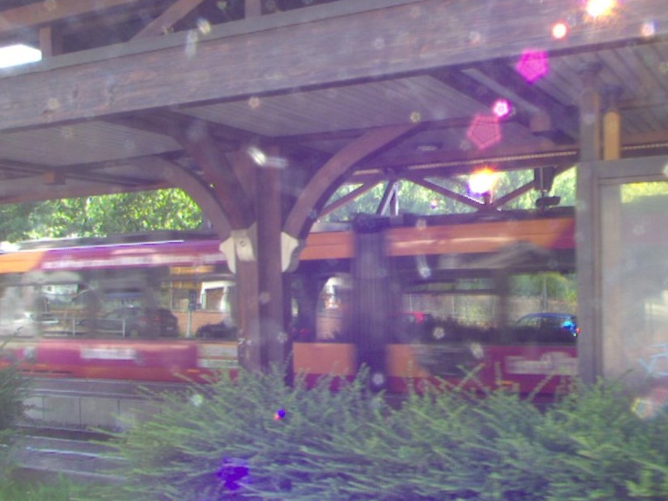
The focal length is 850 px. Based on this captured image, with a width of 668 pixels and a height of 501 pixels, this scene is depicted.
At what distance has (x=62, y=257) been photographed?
66.2ft

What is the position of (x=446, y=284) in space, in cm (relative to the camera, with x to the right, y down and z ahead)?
(230, 66, 1727)

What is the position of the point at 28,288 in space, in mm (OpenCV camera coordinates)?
(-7381, 902, 20744)

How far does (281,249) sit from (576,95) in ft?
9.17

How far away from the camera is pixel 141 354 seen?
61.6 feet

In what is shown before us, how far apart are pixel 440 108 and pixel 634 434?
2.80 metres

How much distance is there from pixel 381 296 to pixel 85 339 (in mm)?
7842

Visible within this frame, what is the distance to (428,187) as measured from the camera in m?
21.3

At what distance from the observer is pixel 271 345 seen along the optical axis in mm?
7326

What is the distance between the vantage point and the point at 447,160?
8.05 meters

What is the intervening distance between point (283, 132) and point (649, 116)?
9.24 ft

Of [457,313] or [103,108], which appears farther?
[457,313]

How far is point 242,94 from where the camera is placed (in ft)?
17.1

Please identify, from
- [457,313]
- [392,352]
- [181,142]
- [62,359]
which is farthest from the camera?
[62,359]

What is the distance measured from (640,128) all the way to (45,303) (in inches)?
646

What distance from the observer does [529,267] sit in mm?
14281

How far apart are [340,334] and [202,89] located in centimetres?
1132

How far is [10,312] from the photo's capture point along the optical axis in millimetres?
20920

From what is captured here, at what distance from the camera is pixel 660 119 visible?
647cm

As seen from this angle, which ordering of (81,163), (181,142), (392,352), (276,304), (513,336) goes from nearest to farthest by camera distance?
(181,142)
(276,304)
(81,163)
(513,336)
(392,352)

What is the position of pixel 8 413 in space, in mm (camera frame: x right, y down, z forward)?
(-2455, 1190, 6430)

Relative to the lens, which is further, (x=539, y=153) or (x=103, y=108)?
(x=539, y=153)

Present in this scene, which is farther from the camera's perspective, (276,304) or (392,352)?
(392,352)
